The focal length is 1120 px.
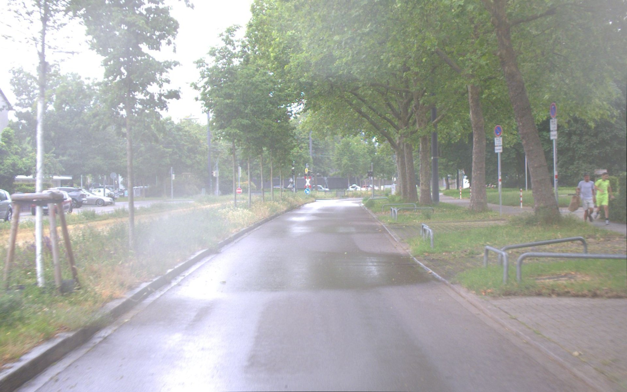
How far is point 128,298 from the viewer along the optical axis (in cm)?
1351

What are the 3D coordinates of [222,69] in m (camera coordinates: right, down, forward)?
(-3.22, -4.38, 40.29)

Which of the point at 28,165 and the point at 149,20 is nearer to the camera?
the point at 149,20

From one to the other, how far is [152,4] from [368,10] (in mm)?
13402

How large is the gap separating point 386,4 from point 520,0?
462cm

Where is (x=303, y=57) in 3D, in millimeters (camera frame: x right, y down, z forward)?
(-364, -5941, 49786)

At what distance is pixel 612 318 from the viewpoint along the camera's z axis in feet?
39.0

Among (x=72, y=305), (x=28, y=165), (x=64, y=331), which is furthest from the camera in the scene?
(x=28, y=165)

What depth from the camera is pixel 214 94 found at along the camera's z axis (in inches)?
1598

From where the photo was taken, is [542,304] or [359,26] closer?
[542,304]

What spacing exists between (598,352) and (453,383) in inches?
75.4

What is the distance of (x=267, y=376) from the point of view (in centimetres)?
880

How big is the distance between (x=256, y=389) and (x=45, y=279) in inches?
300

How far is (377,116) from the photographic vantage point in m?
71.9

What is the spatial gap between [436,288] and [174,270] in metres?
3.93

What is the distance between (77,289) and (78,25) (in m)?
3.08

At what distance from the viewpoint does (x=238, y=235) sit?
89.9ft

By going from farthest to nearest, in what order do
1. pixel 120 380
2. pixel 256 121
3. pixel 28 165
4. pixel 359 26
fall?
pixel 28 165
pixel 256 121
pixel 359 26
pixel 120 380

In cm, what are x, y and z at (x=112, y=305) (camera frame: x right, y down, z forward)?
(-221, 126, 1244)

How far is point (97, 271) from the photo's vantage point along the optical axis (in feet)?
51.9

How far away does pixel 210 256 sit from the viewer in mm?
21800

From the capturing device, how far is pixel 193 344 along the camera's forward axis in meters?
10.6

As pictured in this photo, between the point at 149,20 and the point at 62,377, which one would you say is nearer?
the point at 62,377
